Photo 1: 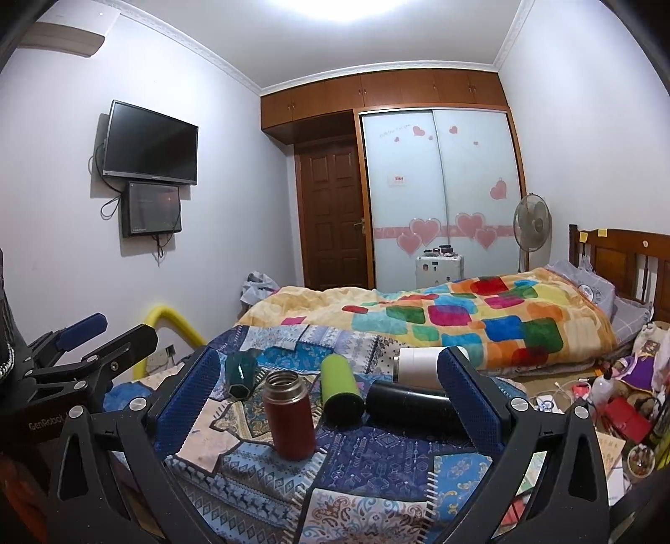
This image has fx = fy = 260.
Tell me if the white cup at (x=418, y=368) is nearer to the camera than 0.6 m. yes
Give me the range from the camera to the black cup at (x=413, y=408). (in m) 0.326 m
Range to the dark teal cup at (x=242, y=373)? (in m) 0.468 m
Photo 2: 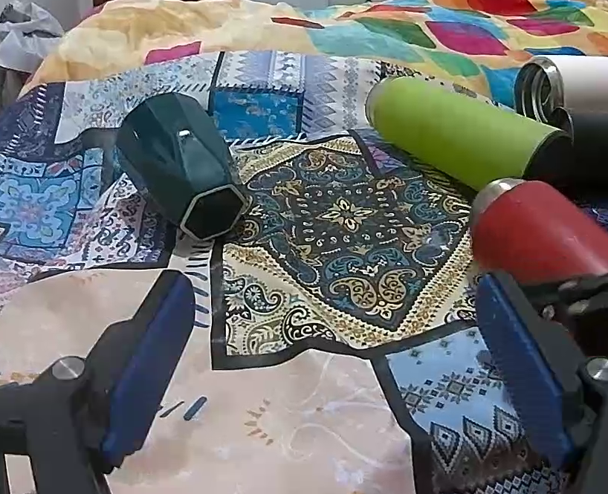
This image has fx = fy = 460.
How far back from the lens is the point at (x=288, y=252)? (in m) 0.264 m
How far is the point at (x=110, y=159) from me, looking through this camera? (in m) 0.542 m
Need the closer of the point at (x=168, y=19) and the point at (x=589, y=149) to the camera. the point at (x=589, y=149)
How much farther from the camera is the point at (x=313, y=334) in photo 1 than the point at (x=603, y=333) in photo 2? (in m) 0.677 m
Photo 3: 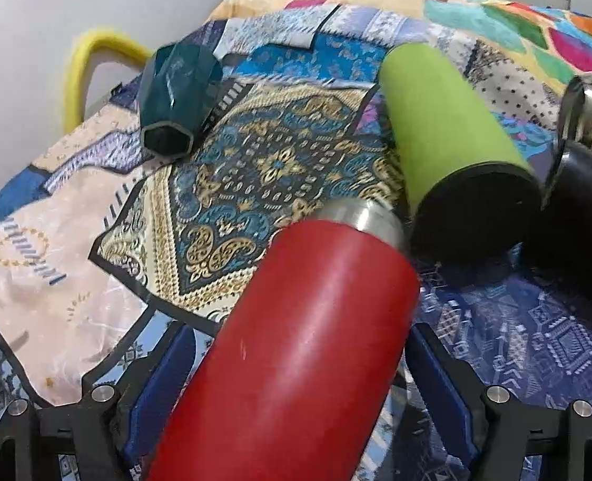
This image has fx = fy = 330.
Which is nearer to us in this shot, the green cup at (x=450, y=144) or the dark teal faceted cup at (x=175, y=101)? the green cup
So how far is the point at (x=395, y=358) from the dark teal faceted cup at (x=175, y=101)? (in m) 0.220 m
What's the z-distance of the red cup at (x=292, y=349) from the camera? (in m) 0.080 m
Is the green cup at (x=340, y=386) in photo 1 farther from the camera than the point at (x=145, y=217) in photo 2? yes
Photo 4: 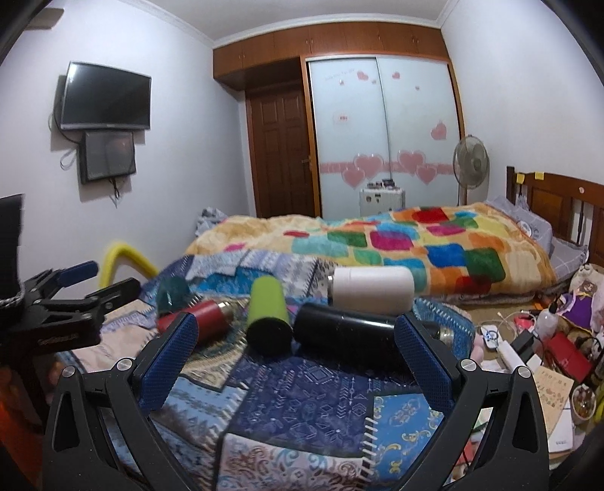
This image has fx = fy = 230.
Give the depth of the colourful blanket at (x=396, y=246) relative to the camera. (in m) 0.777 m
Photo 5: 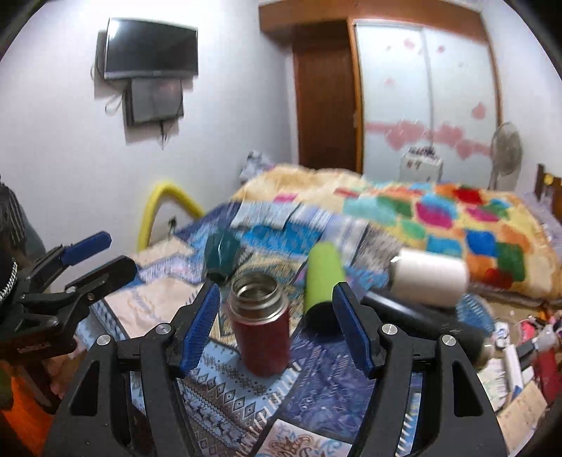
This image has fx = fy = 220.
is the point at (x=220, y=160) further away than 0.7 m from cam yes
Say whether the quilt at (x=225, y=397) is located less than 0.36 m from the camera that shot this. yes
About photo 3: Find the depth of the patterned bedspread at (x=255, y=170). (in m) 0.219 m
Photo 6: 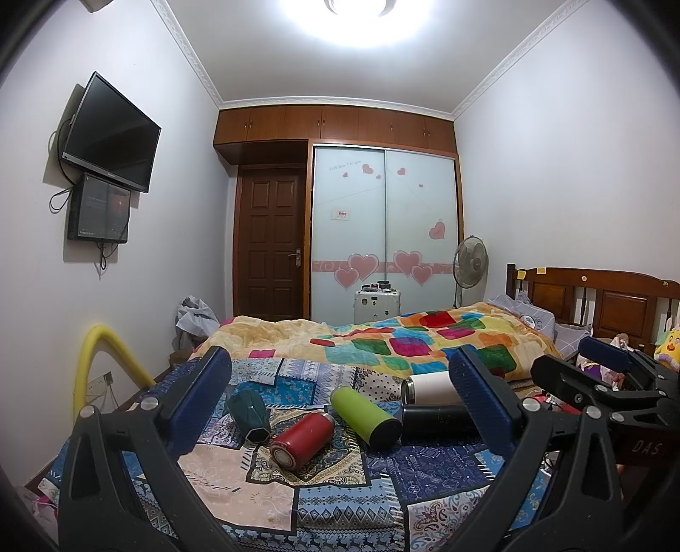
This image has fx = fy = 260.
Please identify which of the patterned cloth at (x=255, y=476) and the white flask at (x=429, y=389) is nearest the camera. the patterned cloth
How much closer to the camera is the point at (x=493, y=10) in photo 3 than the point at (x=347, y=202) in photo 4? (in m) 1.778 m
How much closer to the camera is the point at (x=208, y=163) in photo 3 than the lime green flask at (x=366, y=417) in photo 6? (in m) 0.169 m
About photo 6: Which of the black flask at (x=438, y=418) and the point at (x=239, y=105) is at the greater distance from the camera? the point at (x=239, y=105)
